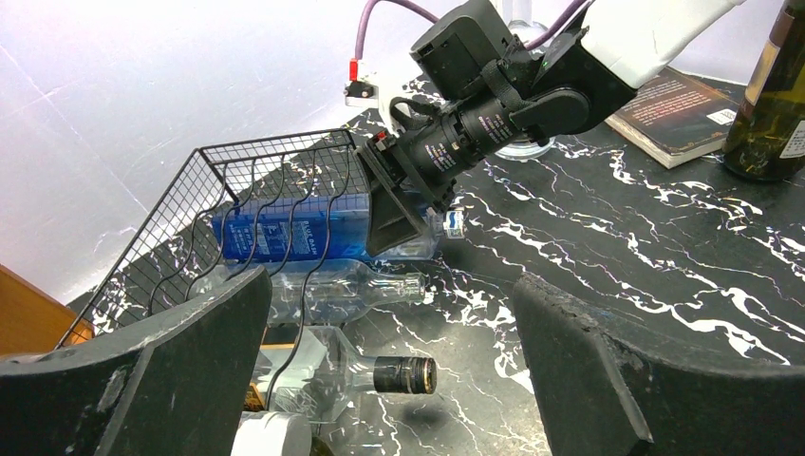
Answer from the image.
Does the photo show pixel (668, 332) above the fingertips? No.
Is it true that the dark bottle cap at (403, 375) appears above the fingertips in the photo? No.
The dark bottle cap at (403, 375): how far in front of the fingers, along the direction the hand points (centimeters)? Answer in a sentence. Along the gripper's pointing direction, the dark bottle cap at (403, 375) lies ahead of the fingertips by 4.0 centimeters.
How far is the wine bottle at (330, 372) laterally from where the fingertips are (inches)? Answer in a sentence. The sideways correction needed to align the end effector with the wine bottle at (330, 372) is 2.0 inches to the left.
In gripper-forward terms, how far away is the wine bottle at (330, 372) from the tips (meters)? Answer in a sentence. Moving straight along its axis, the tool tip reaches the level of the wine bottle at (330, 372) after 0.047 meters.
